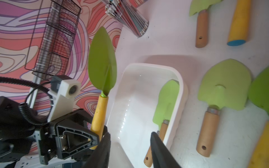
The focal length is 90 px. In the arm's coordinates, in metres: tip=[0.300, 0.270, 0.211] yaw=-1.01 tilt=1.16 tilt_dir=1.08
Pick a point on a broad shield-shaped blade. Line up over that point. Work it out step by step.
Broad shield-shaped blade: at (222, 85)
Going straight down, the gripper lands at: (197, 135)
Error right in the picture ≈ 0.073 m
Error up in the picture ≈ 0.084 m
Picture right, in the arm's axes = (cos(yaw), sin(yaw)) = (cos(-1.01), sin(-1.01)) = (0.532, -0.847)
Picture up, in the arm's axes = (-sin(yaw), cos(yaw)) = (0.847, 0.532)
Move = error right × picture right + error up × picture up = 0.073 × (0.532, -0.847) + 0.084 × (0.847, 0.532) = (0.110, -0.017) m
New position = tip + move = (0.300, 0.270) + (0.110, -0.017) = (0.410, 0.253) m
Length of the move = √(0.110² + (-0.017)²) = 0.111 m
Lined up already (within 0.02 m)? 0.111 ≥ 0.02, so no
